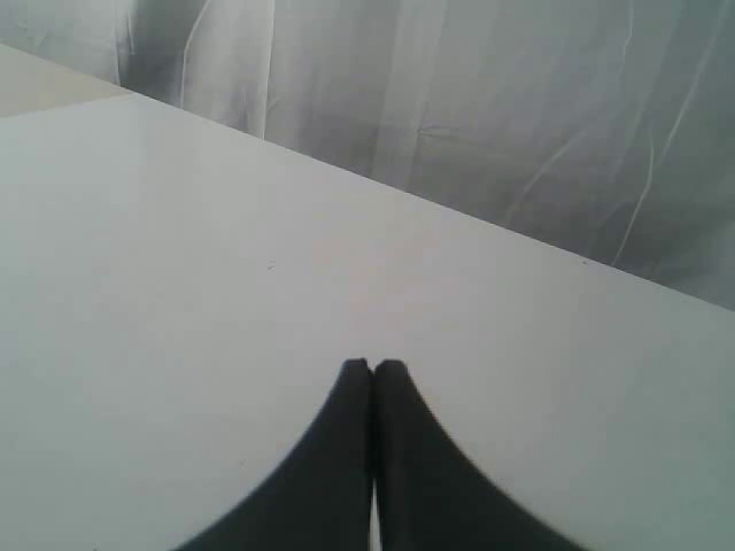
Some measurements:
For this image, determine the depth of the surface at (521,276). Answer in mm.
626 millimeters from the camera.

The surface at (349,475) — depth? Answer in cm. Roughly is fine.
I'd say 7 centimeters.

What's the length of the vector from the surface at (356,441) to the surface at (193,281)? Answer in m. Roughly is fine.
They're about 0.40 meters apart.

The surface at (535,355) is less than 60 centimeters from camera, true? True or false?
True

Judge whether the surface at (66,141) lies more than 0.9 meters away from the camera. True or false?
False

